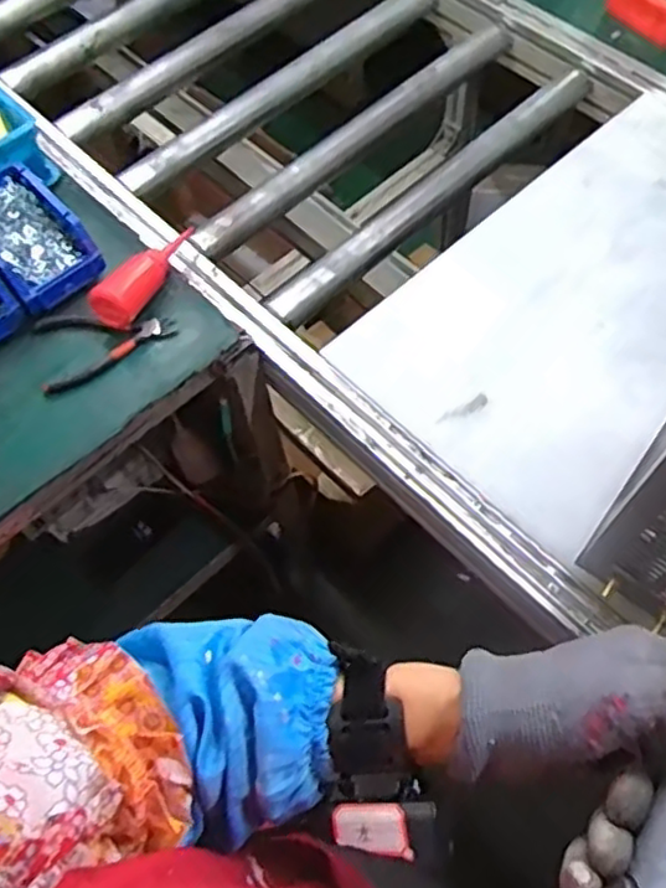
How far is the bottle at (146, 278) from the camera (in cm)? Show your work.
Opposite edges: (188, 226), (111, 328)
Physical size across the line of sight ≈ 14.6 cm
Size in pixels = √((188 - 111)² + (328 - 226)²) = 128 px
Focal length ≈ 750 px
Distance from the camera = focal length × physical size / size in pixels = 750 × 14.6 / 128 = 85.5 cm
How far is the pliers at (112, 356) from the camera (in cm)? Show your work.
Opposite edges: (42, 390), (176, 330)
Physical size across the line of sight ≈ 16.3 cm
Size in pixels = √((176 - 42)² + (390 - 330)²) = 147 px
Distance from the camera = focal length × physical size / size in pixels = 750 × 16.3 / 147 = 83.2 cm
